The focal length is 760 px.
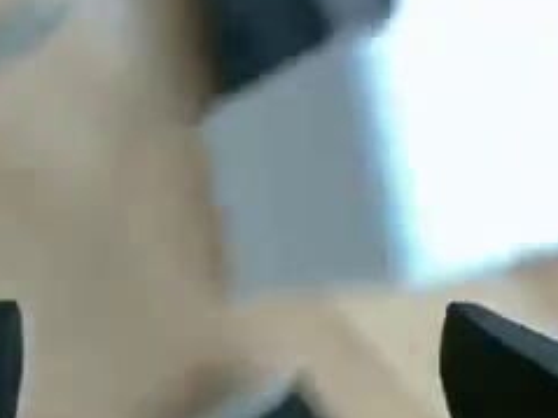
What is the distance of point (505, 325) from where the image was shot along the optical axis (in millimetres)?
100

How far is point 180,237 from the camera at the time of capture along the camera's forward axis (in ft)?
0.824

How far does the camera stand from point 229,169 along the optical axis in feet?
0.824

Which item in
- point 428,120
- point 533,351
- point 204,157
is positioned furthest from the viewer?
point 204,157

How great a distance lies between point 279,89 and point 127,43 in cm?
6.4

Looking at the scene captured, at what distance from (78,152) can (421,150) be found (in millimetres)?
109

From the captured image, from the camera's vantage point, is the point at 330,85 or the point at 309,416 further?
the point at 309,416

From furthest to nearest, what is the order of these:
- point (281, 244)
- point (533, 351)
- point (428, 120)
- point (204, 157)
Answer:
point (204, 157)
point (281, 244)
point (428, 120)
point (533, 351)

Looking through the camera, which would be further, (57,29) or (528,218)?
(57,29)

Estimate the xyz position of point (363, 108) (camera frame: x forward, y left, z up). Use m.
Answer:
(0.193, -0.020, 0.025)

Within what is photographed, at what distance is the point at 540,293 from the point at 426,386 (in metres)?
0.083

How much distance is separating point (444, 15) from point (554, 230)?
6.3 centimetres

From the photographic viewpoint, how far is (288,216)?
0.227 meters

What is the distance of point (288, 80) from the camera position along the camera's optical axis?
0.718ft

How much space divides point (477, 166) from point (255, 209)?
0.073 m

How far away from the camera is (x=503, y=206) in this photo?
200mm

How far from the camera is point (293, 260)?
8.96 inches

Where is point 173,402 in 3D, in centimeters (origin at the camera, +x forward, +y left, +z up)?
(23.7, 3.4, -6.1)

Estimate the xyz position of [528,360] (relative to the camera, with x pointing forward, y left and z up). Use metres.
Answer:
(0.090, -0.028, -0.017)

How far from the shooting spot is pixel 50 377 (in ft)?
0.707

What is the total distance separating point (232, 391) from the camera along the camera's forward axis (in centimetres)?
25.0

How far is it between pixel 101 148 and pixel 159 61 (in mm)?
40

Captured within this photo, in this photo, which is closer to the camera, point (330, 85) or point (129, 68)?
point (330, 85)
